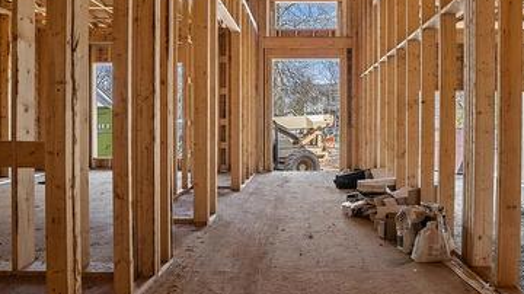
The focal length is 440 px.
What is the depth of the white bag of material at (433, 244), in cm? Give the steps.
Edge pixels: (431, 220), (431, 262)
True size ≈ 28.6 cm
Size in pixels = 262 - 220 = 42 px
Depth = focal length * true size / size in pixels = 440 * 28.6 / 42 = 299.6 cm
